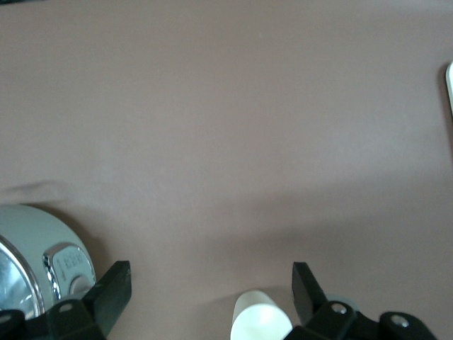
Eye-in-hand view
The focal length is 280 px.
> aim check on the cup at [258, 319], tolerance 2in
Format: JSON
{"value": false}
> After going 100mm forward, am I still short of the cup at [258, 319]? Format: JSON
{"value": true}
